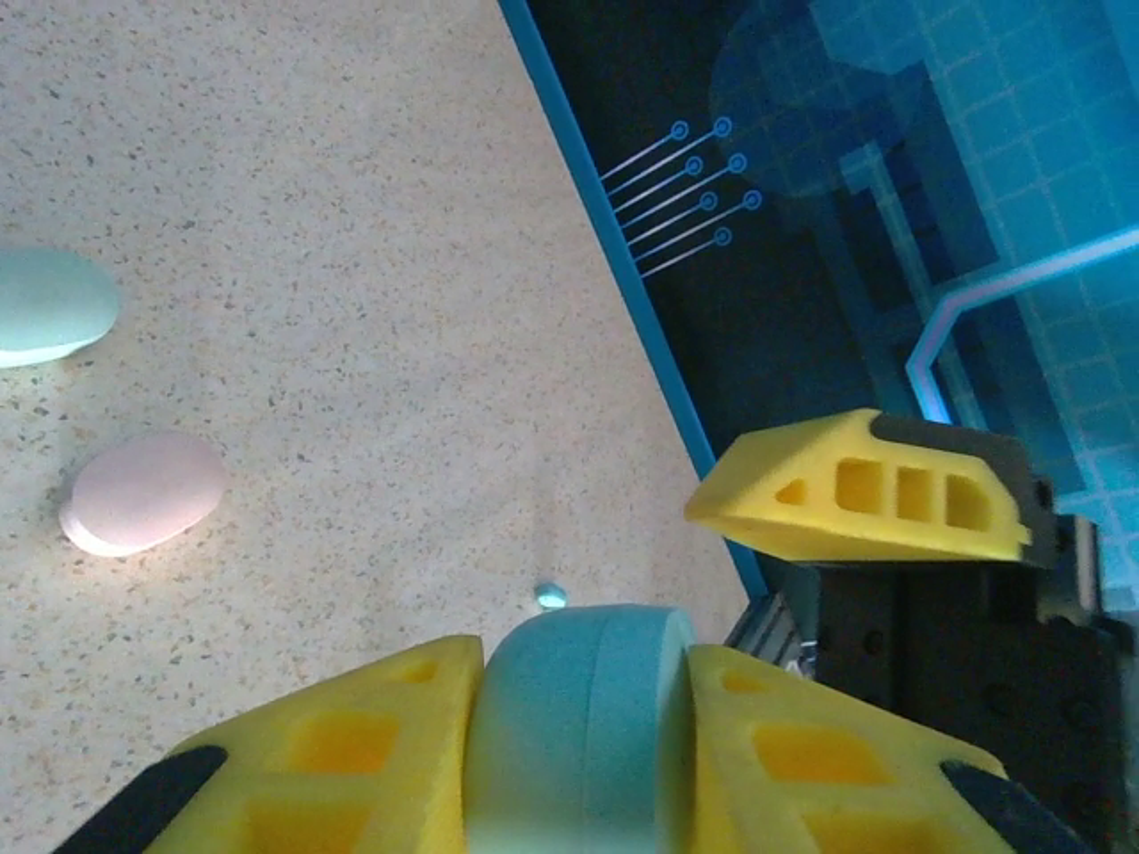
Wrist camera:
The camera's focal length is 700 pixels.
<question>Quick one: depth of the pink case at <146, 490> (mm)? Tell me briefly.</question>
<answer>Estimated at 270 millimeters.</answer>
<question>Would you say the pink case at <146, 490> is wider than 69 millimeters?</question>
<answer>no</answer>
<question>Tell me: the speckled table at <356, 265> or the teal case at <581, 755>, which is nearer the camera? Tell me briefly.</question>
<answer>That would be the teal case.</answer>
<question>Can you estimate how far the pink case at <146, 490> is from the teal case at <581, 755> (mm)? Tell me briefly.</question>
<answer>Roughly 259 millimeters.</answer>
